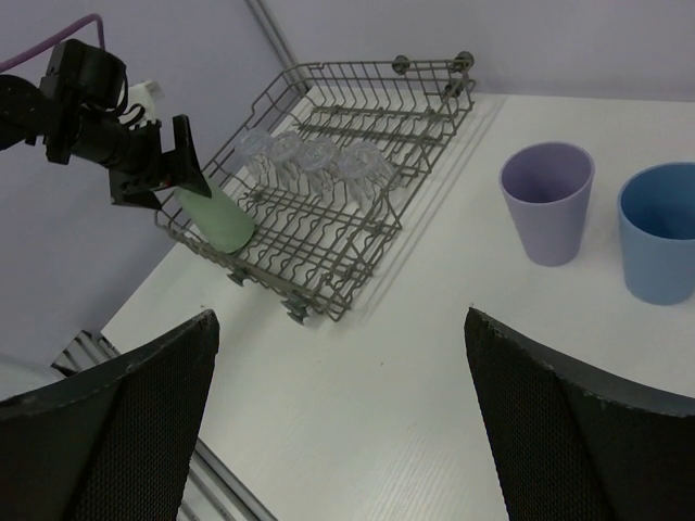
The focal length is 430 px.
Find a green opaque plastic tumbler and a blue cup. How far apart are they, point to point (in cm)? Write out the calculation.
Green opaque plastic tumbler: pixel (223, 223), depth ≈ 69.5 cm
Blue cup: pixel (657, 200), depth ≈ 39.4 cm
Difference across the image ≈ 49.3 cm
Depth difference = 69.5 − 39.4 = 30.1 cm
Distance = √(difference across the image² + depth difference²) = √(49.3² + 30.1²) = 57.8 cm
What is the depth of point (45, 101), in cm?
42.5
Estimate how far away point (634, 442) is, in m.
0.062
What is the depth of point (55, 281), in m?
0.762
